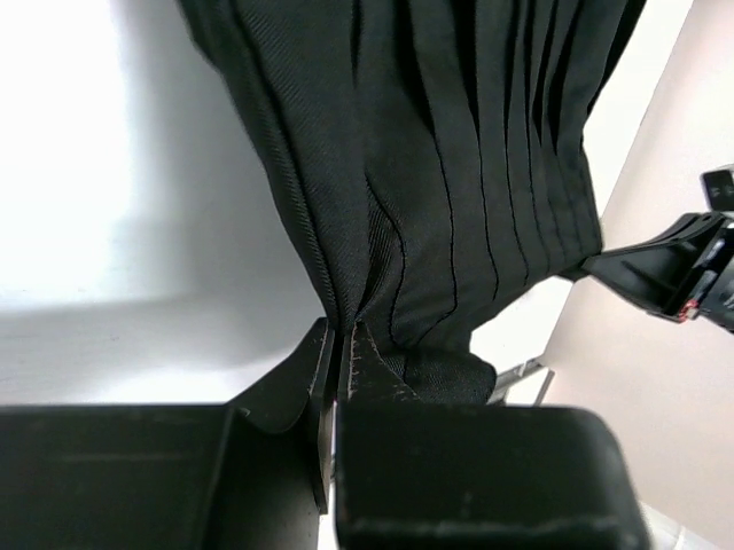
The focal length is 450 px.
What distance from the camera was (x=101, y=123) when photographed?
15.0 centimetres

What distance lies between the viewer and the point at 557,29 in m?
0.288

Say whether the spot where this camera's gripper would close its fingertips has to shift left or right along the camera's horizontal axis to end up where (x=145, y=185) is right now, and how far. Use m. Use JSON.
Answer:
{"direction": "left", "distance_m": 0.075}

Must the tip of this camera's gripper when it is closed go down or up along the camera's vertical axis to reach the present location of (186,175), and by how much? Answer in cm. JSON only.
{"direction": "up", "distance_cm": 5.8}

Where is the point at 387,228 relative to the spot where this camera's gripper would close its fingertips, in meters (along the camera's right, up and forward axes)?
(0.020, 0.042, 0.076)

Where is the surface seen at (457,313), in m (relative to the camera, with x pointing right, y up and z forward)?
(0.070, -0.024, 0.319)

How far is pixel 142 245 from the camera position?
17.8cm

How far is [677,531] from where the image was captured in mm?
690

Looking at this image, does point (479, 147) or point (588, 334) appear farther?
point (588, 334)

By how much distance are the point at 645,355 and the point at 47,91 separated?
0.858 meters

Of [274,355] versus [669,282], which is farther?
[669,282]

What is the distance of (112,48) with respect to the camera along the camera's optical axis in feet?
0.471

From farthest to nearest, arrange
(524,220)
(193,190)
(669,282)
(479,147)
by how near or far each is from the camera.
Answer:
(669,282)
(524,220)
(479,147)
(193,190)

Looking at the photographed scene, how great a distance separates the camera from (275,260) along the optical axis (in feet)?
0.767

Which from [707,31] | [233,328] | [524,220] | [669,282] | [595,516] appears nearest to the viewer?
[595,516]

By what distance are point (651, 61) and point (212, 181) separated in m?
0.682

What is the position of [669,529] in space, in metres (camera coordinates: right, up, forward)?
(0.481, -0.388, 0.690)

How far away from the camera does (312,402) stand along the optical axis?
8.4cm

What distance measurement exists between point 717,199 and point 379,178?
0.398 meters

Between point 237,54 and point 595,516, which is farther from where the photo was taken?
point 237,54

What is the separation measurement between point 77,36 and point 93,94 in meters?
0.017

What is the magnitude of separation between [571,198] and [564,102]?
87 millimetres

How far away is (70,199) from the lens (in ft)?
0.500

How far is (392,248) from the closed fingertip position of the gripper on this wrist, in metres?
0.093

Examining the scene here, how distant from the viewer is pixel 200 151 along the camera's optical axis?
0.589ft

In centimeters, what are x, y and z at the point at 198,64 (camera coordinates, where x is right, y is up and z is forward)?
(-5.9, 8.0, 16.6)

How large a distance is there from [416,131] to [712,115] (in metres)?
0.700
